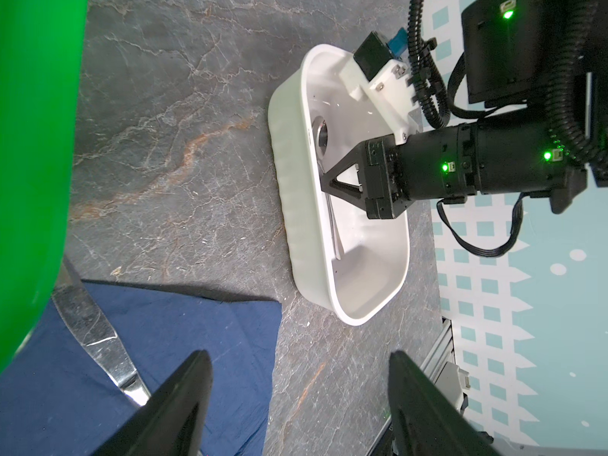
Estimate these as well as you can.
The distance between the lens and the knife at pixel (94, 328) is 15.6 centimeters.
Straight-line distance, the napkin at pixel (185, 315) to the surface at (42, 408): 8.2 centimeters.
In the depth comparison of the napkin at pixel (185, 315) and the surface at (254, 258), the closer one is the napkin at pixel (185, 315).
The surface at (44, 139) is at a depth of 7.5 centimeters.
The camera is separated from the surface at (381, 300) by 28.6 centimeters.
